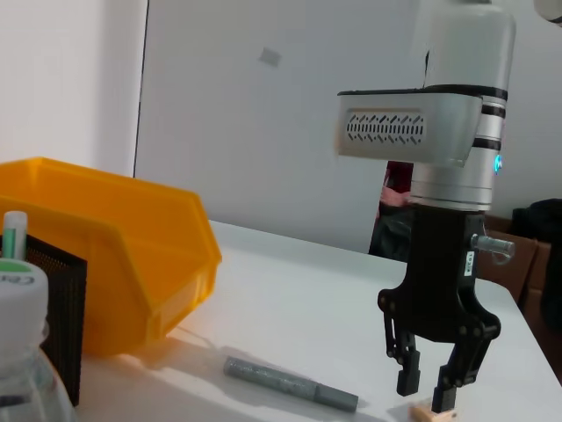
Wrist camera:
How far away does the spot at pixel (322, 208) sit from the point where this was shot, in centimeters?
From the viewpoint of this photo, the spot at pixel (322, 208) is 83.6 centimeters away.

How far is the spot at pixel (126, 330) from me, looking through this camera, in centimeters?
The spot at pixel (126, 330) is at a depth of 42.7 centimeters.

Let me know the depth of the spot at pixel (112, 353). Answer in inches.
From the viewpoint of this photo, the spot at pixel (112, 353) is 17.3 inches away.

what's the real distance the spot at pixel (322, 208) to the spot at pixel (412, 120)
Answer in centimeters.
Taking depth into account, the spot at pixel (322, 208) and the spot at pixel (412, 120) are 51.1 centimeters apart.

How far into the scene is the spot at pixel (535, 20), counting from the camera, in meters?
From the viewpoint of this photo, the spot at pixel (535, 20) is 2.546 meters away.

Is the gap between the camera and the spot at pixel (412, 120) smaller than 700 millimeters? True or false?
true

